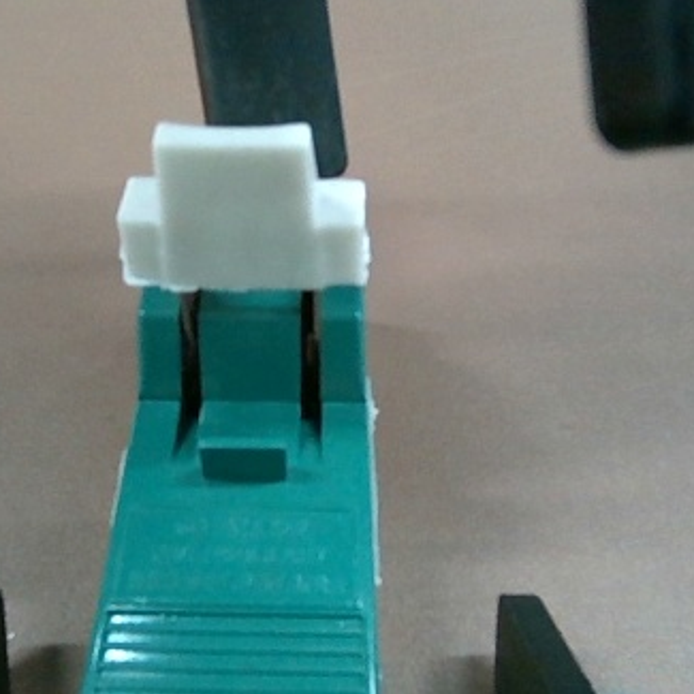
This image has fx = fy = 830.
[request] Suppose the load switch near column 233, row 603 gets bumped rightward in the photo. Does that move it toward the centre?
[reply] yes
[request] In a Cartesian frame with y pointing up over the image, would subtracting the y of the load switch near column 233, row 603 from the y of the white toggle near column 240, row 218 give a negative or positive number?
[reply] positive
